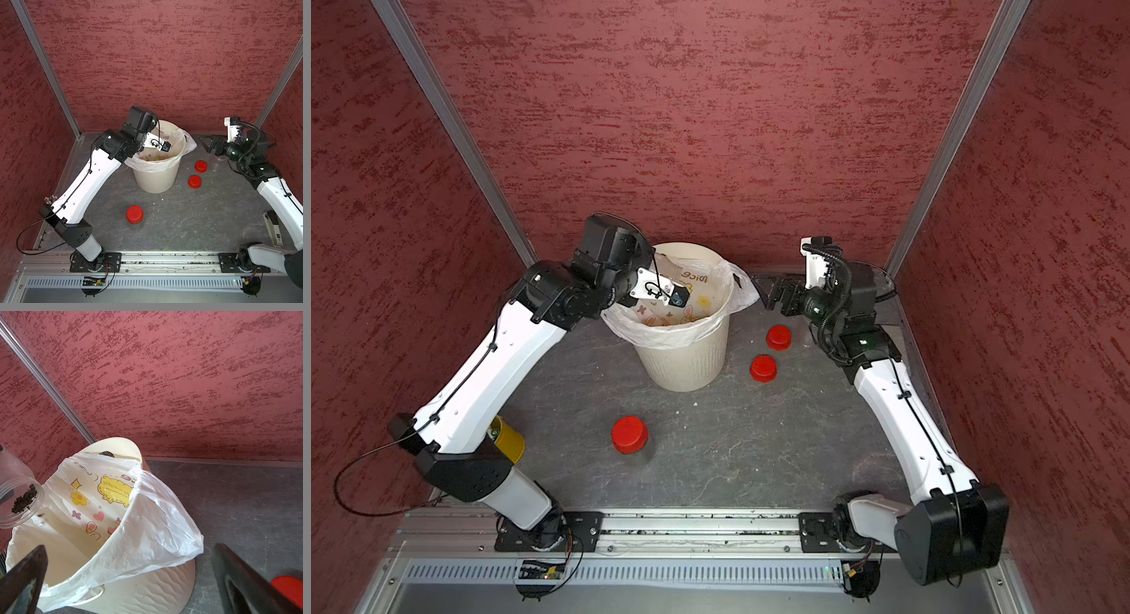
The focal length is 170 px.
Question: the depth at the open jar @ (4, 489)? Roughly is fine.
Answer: about 20 cm

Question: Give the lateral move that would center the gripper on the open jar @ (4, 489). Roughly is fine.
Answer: left: 15 cm

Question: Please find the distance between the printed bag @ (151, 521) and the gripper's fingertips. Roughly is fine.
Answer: about 10 cm

